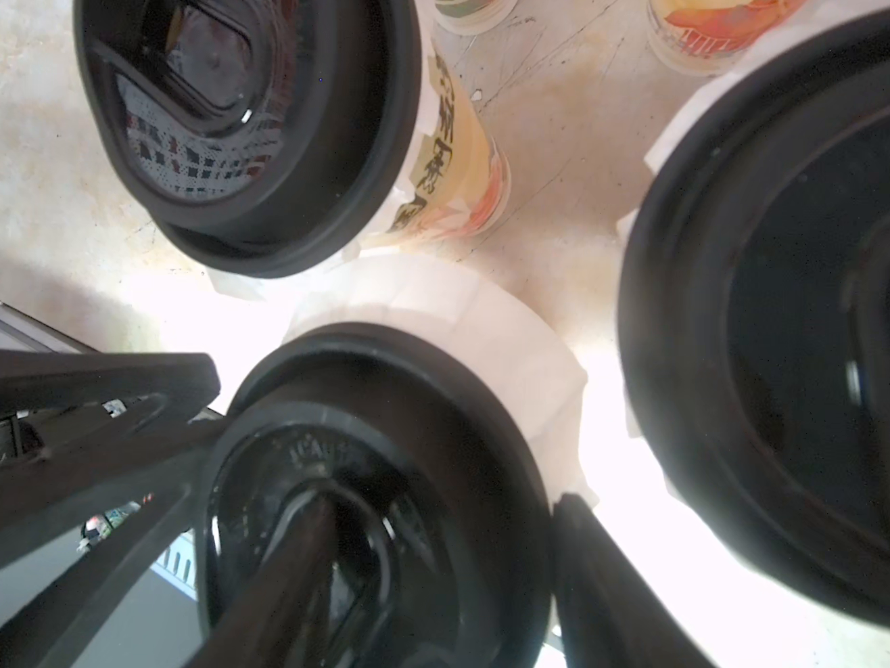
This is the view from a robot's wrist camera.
Is the black lid at pixel (348, 413) within a radius of 2.3 centimetres around the gripper fingertips? Return a boolean. -> false
